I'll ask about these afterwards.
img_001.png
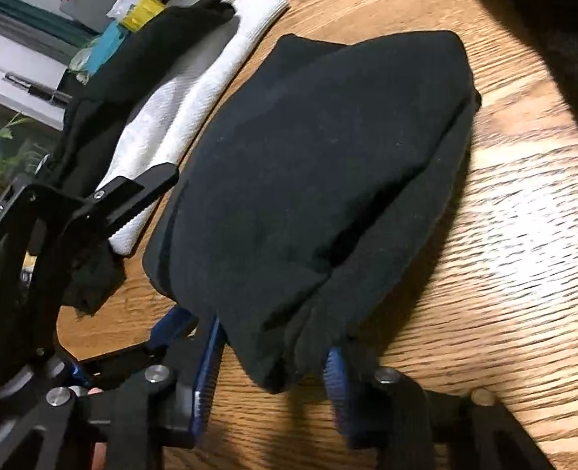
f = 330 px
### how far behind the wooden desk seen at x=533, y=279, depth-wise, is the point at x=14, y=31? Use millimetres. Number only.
1615

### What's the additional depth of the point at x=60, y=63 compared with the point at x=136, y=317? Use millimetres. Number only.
1867

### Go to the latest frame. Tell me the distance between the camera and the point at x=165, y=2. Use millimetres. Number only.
1909

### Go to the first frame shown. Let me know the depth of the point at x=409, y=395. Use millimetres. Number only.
69

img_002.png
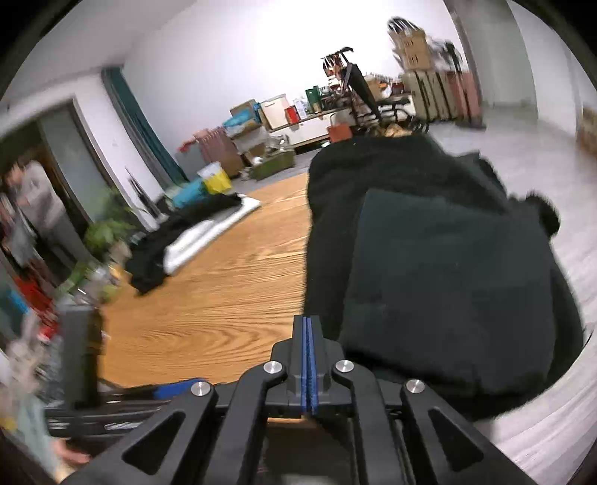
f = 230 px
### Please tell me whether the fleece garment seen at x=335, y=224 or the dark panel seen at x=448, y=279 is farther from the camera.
fleece garment

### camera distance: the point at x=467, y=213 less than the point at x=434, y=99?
Yes

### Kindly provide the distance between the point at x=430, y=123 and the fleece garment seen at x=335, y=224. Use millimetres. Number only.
2779

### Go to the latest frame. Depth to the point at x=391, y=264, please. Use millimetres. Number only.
170

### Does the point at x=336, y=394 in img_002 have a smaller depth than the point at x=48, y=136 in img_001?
Yes

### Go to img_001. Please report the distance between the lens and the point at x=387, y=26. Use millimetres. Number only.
228

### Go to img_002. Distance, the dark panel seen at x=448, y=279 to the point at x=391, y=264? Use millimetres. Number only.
47

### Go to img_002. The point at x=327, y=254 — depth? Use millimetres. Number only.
291

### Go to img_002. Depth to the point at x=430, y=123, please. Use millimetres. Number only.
2015

